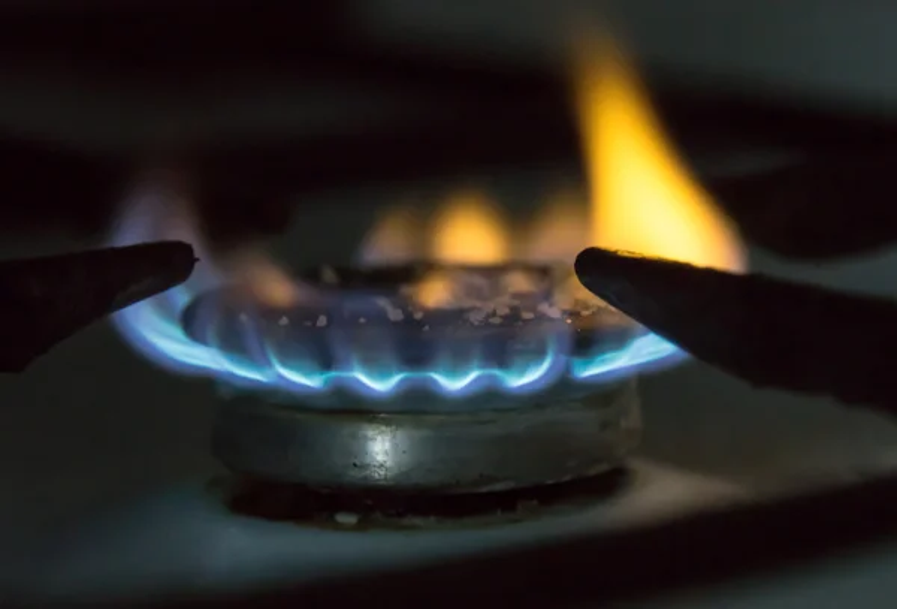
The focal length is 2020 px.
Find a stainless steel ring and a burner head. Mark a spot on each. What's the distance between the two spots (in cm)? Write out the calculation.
Stainless steel ring: pixel (431, 445), depth ≈ 30.5 cm
Burner head: pixel (419, 335), depth ≈ 30.6 cm
Difference across the image ≈ 1.6 cm
Depth difference = 30.6 - 30.5 = 0.1 cm
Total distance = √(difference across the image² + depth difference²) = √(1.6² + 0.1²) = 1.6 cm
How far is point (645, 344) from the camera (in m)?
0.319
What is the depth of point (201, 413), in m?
0.392
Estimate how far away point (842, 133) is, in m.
0.407
